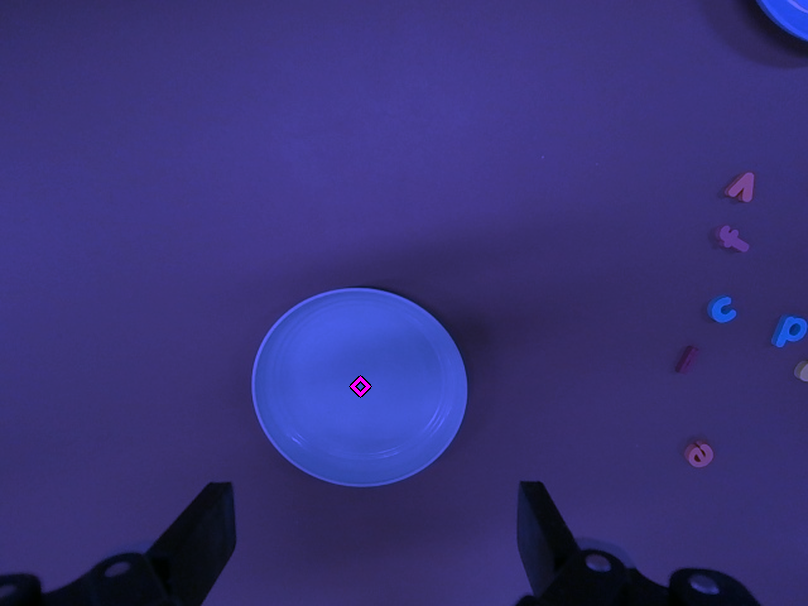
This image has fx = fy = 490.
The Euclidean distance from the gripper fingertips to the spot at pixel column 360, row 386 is 12 inches.
